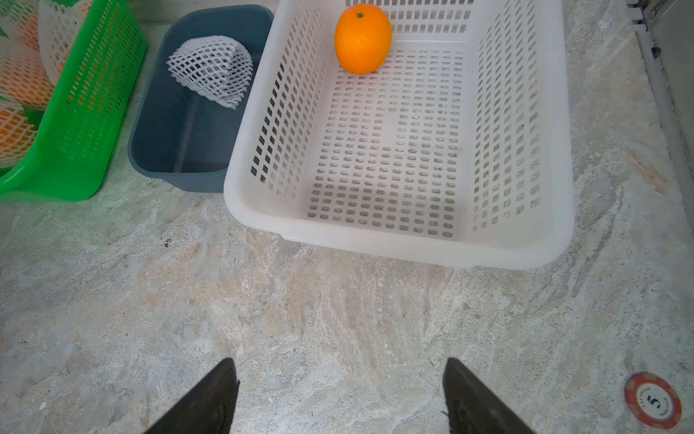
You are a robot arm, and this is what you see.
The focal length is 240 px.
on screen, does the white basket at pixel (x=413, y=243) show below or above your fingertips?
above

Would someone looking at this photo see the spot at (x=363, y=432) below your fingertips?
yes

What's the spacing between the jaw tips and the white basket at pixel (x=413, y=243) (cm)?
around 10.7 cm

